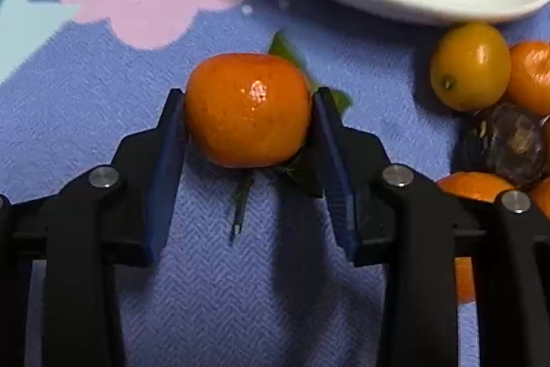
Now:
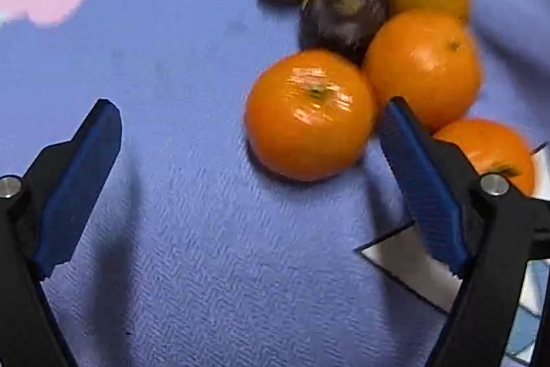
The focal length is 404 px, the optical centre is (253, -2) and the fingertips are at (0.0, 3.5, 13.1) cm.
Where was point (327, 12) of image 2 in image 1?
[503, 147]
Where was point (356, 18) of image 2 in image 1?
[523, 159]
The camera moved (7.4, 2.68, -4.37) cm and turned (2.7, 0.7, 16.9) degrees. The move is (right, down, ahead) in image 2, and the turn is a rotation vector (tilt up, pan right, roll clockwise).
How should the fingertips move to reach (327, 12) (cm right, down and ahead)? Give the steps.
Same point in image 1: (503, 147)
Lens distortion: too large to triangulate
Depth by eye ≈ 16.5 cm
Right of the camera = (x - centre x) · depth / focal length = (327 - 253) · 16.5 / 404 = 3.0 cm
Down from the camera = (y - centre y) · depth / focal length = (12 - (-2)) · 16.5 / 404 = 0.6 cm
Offset = (right, down, depth) - fingertips = (3.0, 0.6, 16.5) - (0.0, 3.5, 13.1) = (3.0, -2.9, 3.4) cm
Is that point where the fingertips would close? no
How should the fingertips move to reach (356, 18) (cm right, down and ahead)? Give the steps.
Same point in image 1: (523, 159)
Lens distortion: too large to triangulate
Depth by eye ≈ 16.2 cm
Right of the camera = (x - centre x) · depth / focal length = (356 - 253) · 16.2 / 404 = 4.1 cm
Down from the camera = (y - centre y) · depth / focal length = (18 - (-2)) · 16.2 / 404 = 0.8 cm
Offset = (right, down, depth) - fingertips = (4.1, 0.8, 16.2) - (0.0, 3.5, 13.1) = (4.1, -2.7, 3.1) cm
Is that point where the fingertips would close? no
